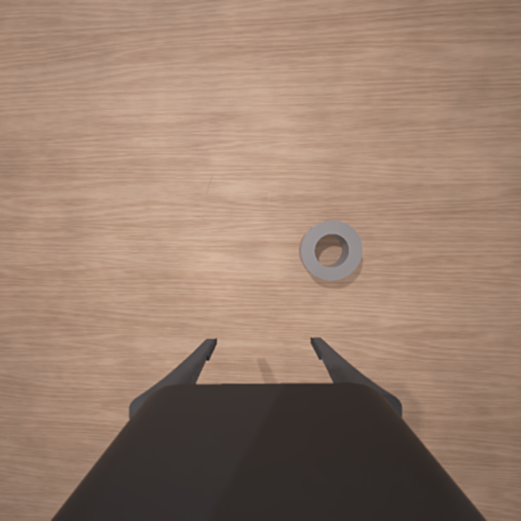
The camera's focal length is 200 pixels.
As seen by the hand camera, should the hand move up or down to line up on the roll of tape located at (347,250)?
up
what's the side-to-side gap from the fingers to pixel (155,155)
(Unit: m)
0.113 m left
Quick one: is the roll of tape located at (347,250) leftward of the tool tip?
no
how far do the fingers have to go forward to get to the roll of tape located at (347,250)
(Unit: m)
about 0.057 m
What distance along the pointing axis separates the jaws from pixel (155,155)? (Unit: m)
about 0.079 m
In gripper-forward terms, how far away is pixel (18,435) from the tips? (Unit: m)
about 0.093 m
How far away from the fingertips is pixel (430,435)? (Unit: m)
about 0.240 m
